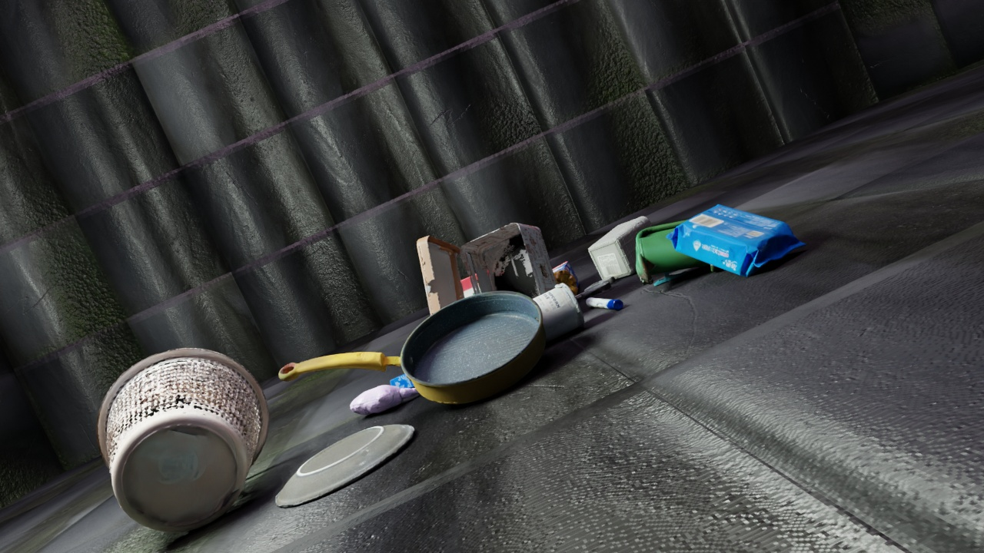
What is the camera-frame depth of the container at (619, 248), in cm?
138.9
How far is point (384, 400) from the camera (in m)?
1.073
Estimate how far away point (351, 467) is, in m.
0.828
